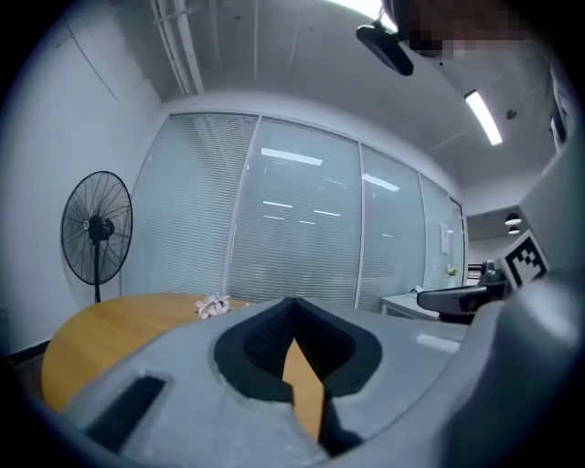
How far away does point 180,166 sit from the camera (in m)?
0.937

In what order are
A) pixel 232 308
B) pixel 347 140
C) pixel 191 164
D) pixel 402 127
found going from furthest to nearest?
pixel 402 127 → pixel 347 140 → pixel 191 164 → pixel 232 308

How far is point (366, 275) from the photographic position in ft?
3.754

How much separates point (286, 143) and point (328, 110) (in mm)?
845

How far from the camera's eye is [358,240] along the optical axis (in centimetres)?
117.8

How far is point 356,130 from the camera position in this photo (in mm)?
1376

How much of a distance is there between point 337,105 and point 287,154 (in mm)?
1168

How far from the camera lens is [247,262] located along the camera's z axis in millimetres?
974

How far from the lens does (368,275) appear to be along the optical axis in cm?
115.0

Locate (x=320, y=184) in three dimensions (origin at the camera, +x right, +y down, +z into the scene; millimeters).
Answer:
(247, -412, 1172)

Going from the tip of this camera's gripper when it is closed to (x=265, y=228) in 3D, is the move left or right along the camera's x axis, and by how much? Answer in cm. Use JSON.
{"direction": "left", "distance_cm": 21.3}

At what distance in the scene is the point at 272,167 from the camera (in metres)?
1.102

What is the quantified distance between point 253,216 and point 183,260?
650 millimetres

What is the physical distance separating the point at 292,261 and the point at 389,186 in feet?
4.562

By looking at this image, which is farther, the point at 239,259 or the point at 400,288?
the point at 400,288

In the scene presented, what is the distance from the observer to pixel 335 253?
111.7cm

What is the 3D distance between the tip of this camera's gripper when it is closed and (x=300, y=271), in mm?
972

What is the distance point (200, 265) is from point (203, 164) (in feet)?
2.734

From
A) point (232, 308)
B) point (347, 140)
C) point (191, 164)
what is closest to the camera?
point (232, 308)

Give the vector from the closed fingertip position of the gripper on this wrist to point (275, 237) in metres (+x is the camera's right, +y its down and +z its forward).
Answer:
(-0.137, -0.003, 0.930)

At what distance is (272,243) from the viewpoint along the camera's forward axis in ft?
3.381

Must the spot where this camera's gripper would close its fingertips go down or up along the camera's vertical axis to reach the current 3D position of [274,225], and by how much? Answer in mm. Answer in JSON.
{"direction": "up", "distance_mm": 95}

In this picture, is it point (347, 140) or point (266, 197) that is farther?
point (347, 140)

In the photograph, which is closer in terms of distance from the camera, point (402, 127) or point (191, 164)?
point (191, 164)

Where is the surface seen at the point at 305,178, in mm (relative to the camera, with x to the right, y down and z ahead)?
(115, -452, 1150)

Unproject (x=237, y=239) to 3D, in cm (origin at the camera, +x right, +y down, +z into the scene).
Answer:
(-41.0, 6.9, 97.9)

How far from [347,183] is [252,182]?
34.37 inches
